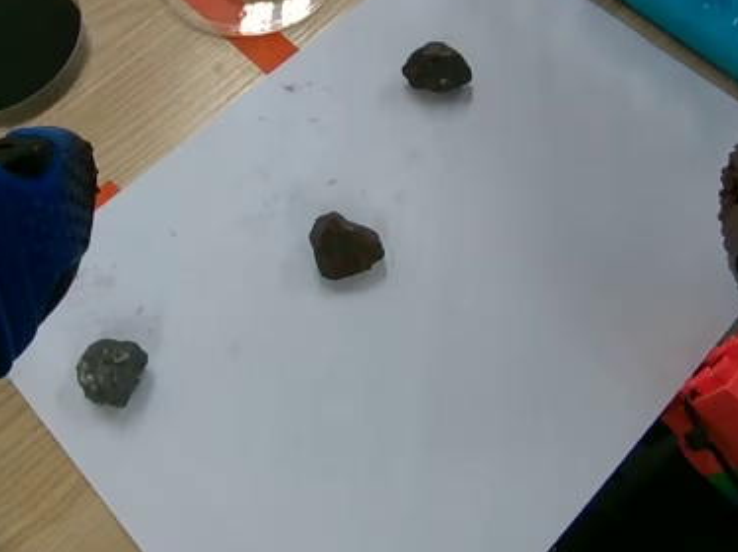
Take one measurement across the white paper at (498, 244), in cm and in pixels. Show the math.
Physical size: about 29.3 cm
Edge pixels: (134, 537), (702, 81)
Size in the image = sqrt((702 - 134)^2 + (537 - 81)^2) = 728 px
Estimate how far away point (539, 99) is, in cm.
33.9
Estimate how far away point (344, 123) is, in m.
0.335
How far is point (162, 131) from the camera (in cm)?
33.4
